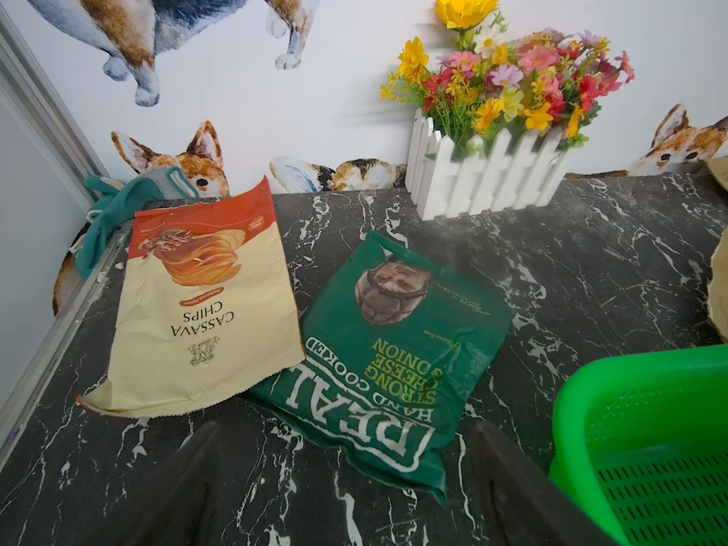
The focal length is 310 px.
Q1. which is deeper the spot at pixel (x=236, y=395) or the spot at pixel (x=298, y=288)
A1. spot at pixel (x=298, y=288)

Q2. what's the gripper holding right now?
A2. nothing

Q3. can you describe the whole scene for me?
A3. two chip bags, one cream and orange and one dark green, are lying on a black marble-patterned surface with white veins. behind them there's a white picket-fence planter full of colorful flowers against a white backdrop with dog pictures. a bright green plastic basket sits at the lower right, and there's a teal glove-like item at the left.

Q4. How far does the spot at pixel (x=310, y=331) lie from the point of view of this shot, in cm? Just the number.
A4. 29.2

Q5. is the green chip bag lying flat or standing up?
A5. lying flat

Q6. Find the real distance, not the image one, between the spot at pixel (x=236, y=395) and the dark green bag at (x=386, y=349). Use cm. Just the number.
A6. 14.5

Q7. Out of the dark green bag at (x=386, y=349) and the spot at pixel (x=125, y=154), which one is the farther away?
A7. spot at pixel (x=125, y=154)

